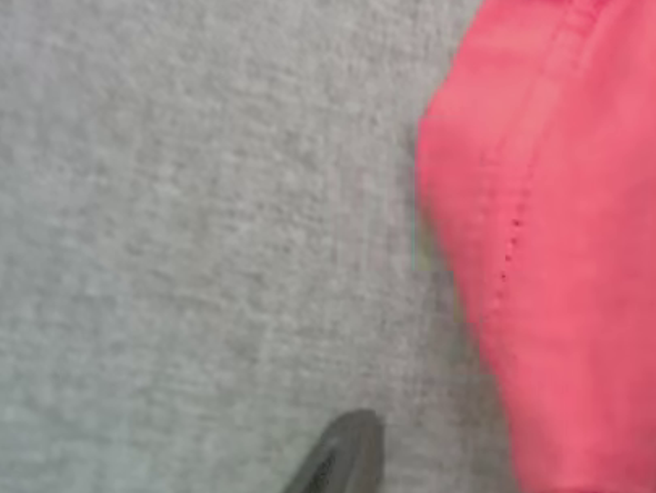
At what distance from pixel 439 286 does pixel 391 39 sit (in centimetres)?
3.7

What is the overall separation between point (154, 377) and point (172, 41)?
4.4cm

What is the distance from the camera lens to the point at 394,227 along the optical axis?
108 mm

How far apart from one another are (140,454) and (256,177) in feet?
0.12

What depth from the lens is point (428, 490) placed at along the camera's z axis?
96mm

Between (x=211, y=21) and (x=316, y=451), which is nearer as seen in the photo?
(x=316, y=451)

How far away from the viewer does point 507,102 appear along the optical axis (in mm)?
115

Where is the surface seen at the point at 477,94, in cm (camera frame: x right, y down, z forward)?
(2.1, -2.2, 11.6)

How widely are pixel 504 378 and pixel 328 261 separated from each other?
0.03 meters

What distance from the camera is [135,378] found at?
0.09 m

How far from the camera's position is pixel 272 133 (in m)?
0.11

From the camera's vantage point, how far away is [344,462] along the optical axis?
8.9cm

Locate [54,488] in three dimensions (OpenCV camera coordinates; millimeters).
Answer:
(-28, 25, 88)

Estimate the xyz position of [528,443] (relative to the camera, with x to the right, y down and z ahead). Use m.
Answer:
(0.024, 0.024, 0.094)

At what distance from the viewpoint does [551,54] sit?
120 mm

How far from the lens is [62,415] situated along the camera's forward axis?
9.1 centimetres

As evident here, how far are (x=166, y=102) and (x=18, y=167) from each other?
0.02 metres

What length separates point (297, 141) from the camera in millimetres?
111

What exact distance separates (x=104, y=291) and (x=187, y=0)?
42 mm
